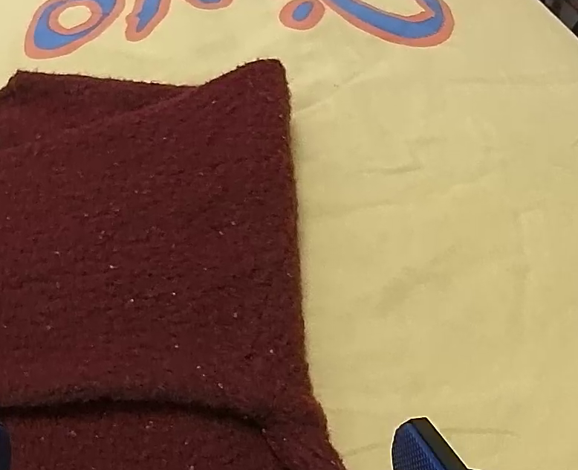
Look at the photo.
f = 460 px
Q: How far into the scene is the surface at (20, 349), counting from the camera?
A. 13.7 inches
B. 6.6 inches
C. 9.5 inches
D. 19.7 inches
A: B. 6.6 inches
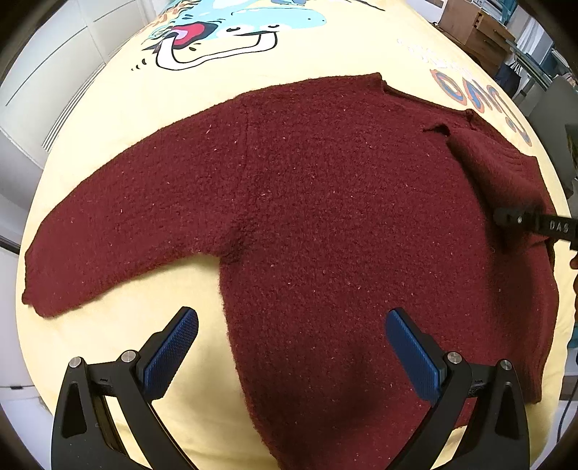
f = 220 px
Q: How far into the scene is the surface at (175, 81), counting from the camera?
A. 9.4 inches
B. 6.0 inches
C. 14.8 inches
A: A. 9.4 inches
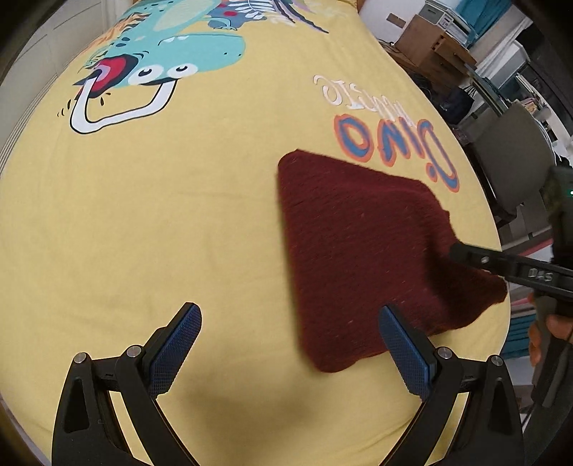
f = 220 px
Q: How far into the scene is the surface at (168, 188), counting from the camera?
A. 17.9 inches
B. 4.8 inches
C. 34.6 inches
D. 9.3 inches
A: D. 9.3 inches
